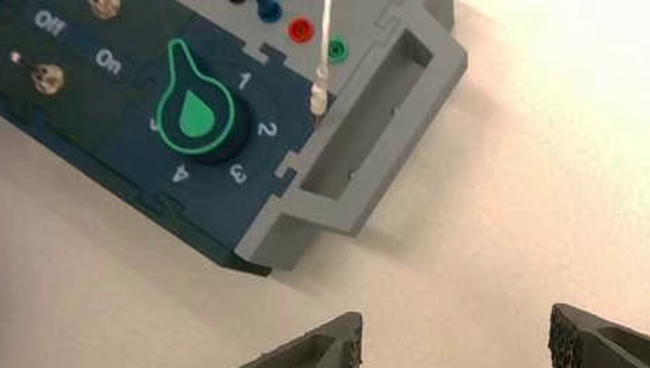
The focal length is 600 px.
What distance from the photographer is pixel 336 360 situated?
111 millimetres

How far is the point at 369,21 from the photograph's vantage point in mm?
337

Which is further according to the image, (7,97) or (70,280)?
(70,280)

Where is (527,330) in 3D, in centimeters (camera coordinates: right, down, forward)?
(12.9, 9.4, 36.2)

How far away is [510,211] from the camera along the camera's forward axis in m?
0.38

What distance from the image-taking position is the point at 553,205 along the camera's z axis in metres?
0.38

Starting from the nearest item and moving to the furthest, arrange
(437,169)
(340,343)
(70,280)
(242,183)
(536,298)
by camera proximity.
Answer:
(340,343) → (242,183) → (536,298) → (437,169) → (70,280)

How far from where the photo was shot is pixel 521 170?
0.39 m

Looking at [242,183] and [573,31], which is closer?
[242,183]

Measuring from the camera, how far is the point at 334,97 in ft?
1.09

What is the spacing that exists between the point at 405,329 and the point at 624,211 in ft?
0.53

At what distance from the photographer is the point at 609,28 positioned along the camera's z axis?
39.1 centimetres

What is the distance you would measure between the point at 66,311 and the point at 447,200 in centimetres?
27.3

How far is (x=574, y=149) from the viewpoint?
37.9 cm

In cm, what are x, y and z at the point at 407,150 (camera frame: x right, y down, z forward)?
(4.6, -1.8, 32.2)

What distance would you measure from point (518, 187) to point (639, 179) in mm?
79

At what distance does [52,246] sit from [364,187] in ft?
0.83

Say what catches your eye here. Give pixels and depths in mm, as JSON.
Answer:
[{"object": "knob", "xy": [200, 114], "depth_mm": 324}]
